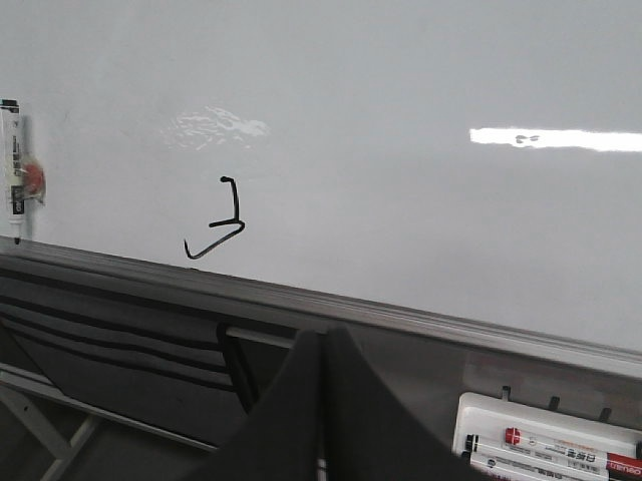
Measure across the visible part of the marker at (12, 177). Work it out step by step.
True span ≈ 14.5 cm
Opposite edges: (8, 99), (16, 244)
Span in the image = √((16 − 8)² + (244 − 99)²) = 145 px
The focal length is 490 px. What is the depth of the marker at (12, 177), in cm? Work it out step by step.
Depth = focal length × true span / span in the image = 490 × 14.5 / 145 = 49.0 cm
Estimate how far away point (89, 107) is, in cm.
44.8
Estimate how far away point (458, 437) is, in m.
0.439
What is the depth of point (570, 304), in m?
0.327
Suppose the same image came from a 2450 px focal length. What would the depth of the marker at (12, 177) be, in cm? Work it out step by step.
Depth = focal length × true span / span in the image = 2450 × 14.5 / 145 = 245.0 cm
